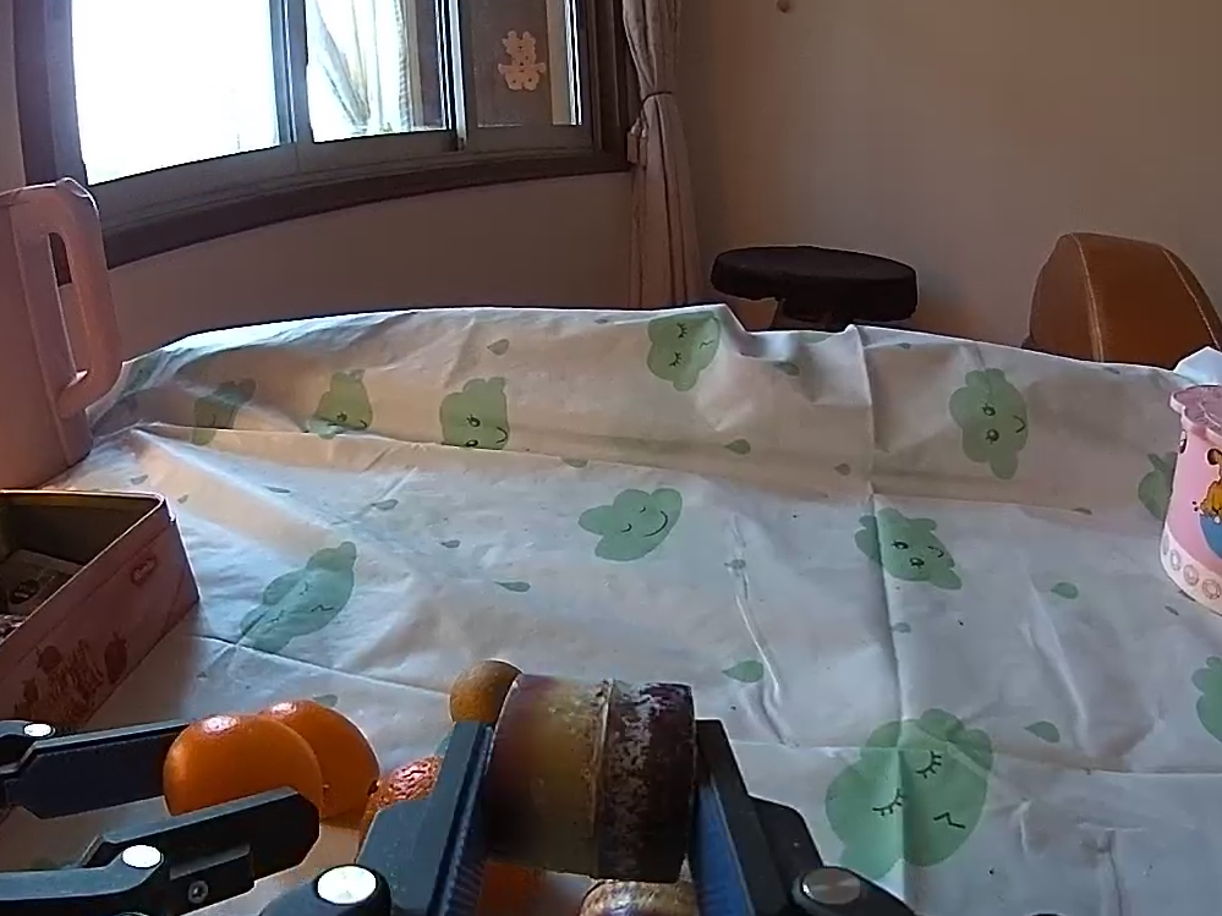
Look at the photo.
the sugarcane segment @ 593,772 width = 1.2 inches.
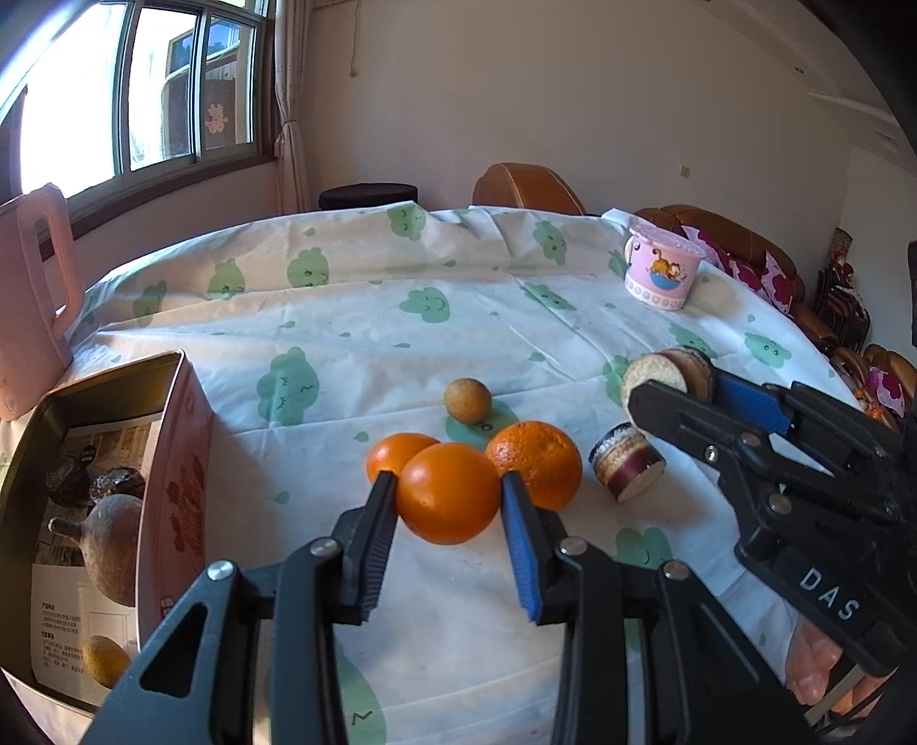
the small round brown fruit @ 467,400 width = 1.1 inches.
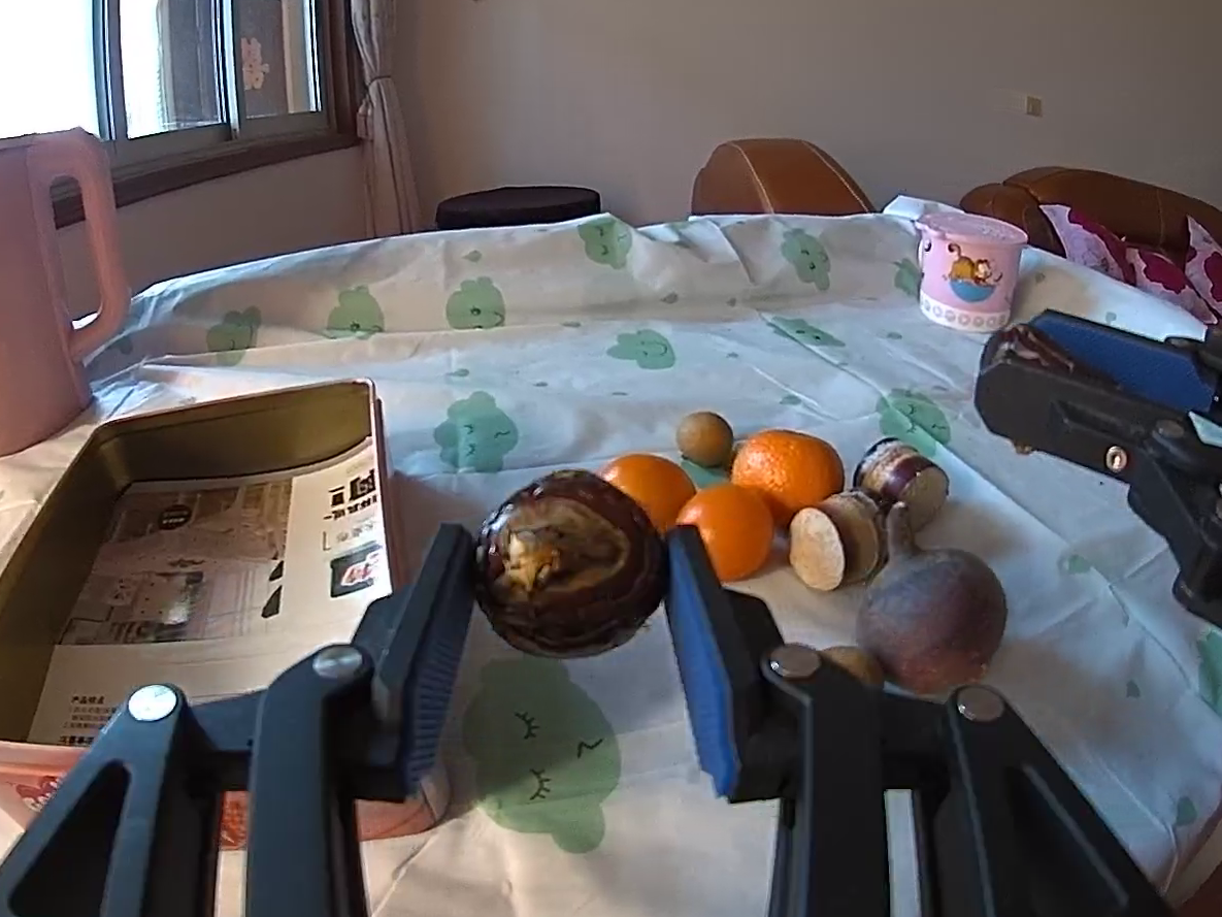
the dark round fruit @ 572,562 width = 1.4 inches.
